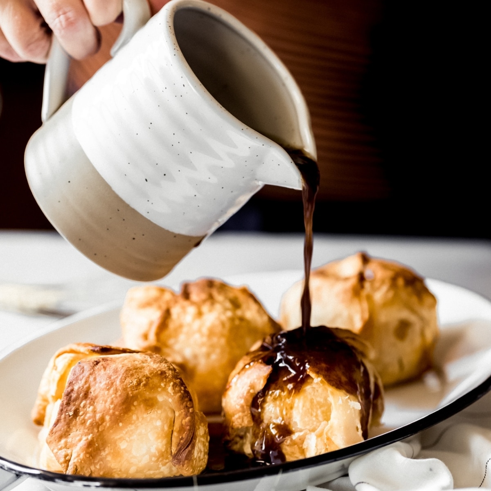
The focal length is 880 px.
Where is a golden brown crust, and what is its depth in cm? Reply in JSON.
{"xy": [125, 418], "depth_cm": 41.3}
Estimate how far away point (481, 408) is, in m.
0.484
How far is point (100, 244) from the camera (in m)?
0.461
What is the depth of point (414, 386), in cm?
53.9
